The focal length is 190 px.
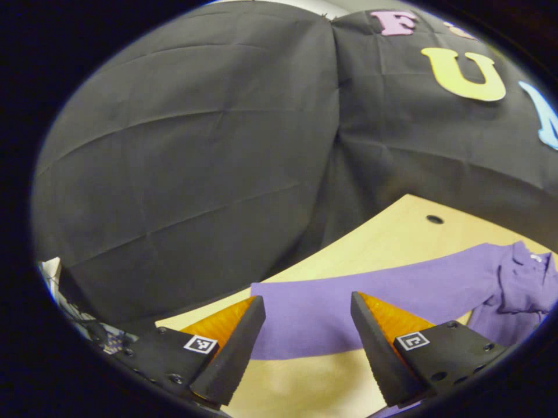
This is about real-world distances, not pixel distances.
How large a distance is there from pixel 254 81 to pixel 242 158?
1.196 ft

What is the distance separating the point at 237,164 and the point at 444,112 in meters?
0.812

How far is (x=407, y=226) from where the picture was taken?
404mm

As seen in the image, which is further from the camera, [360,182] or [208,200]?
[360,182]

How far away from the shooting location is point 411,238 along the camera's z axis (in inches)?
13.74

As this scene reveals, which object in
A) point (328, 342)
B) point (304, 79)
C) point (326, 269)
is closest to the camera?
point (328, 342)

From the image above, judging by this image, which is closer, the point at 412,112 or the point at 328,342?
the point at 328,342

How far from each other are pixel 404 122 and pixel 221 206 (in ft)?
2.663

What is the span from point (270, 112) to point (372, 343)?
2.568 ft

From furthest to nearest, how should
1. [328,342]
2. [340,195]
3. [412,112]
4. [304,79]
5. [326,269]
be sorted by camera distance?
[340,195]
[304,79]
[412,112]
[326,269]
[328,342]

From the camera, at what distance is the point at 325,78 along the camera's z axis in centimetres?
69.1

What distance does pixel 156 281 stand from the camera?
576 millimetres

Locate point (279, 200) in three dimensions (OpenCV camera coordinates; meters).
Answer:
(0.003, -0.044, 0.804)

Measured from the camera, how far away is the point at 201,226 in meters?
0.654

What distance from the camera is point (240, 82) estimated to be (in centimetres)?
53.8

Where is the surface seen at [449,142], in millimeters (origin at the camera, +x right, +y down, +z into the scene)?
(579, -280, 405)

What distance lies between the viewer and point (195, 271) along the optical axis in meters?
0.676

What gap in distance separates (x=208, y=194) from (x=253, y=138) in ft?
0.935

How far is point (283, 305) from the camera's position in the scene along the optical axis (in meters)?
0.229

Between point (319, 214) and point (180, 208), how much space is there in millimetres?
684

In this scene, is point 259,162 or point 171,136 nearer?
point 171,136

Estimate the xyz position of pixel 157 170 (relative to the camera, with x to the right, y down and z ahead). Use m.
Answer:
(-0.408, -0.143, 0.513)

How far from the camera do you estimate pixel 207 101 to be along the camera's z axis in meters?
0.514
